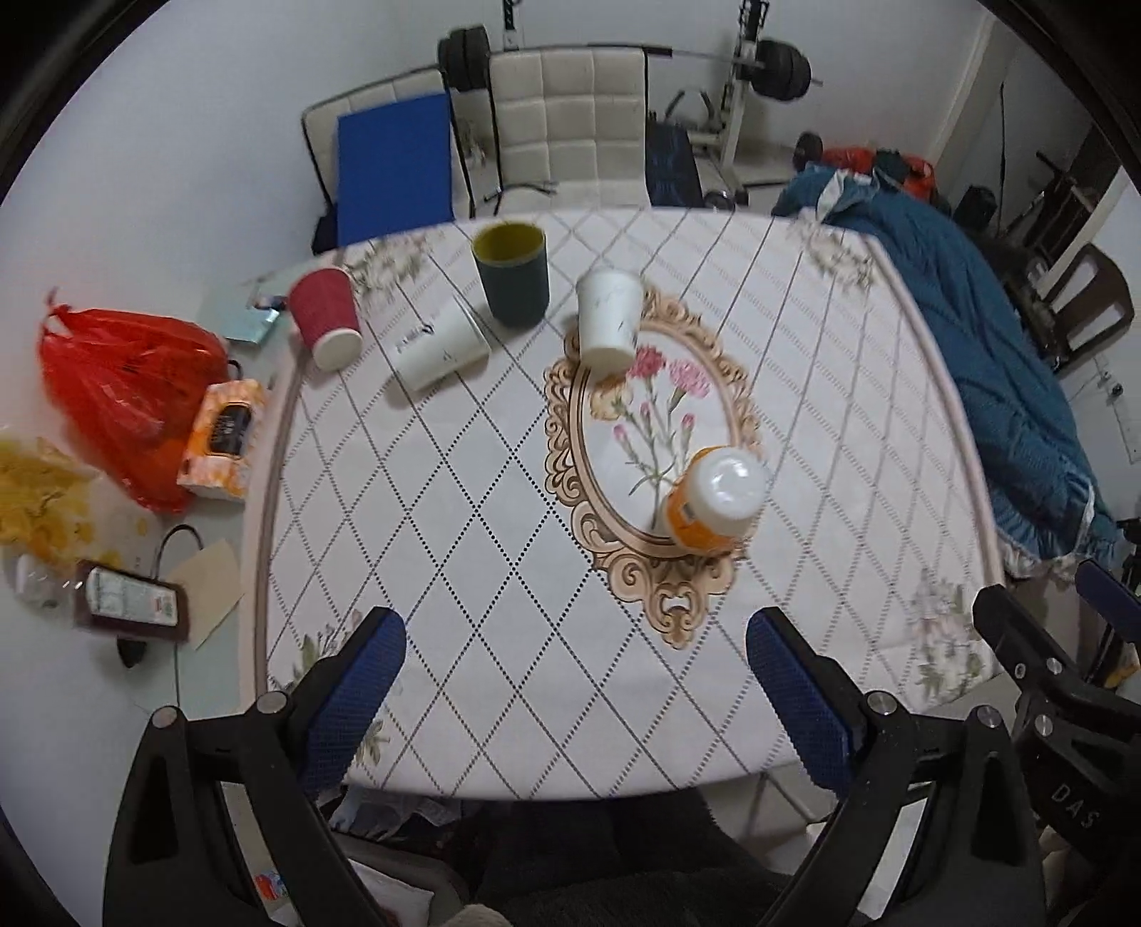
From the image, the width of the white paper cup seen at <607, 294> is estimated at 0.058 meters.
